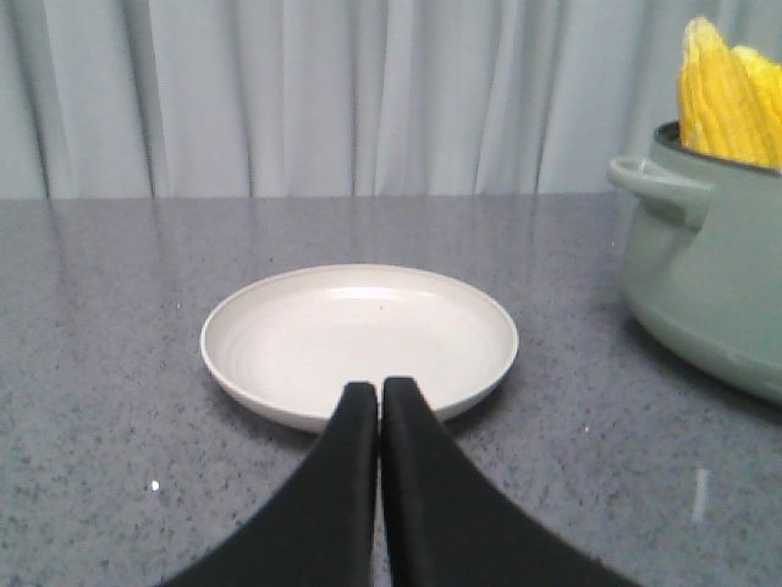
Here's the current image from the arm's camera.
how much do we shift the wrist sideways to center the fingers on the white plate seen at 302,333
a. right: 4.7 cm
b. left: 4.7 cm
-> b.
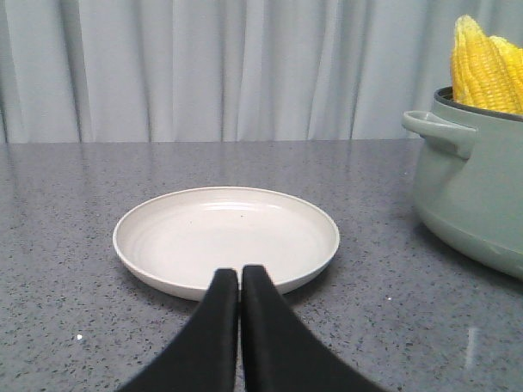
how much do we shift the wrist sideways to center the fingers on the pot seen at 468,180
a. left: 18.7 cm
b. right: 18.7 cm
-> b.
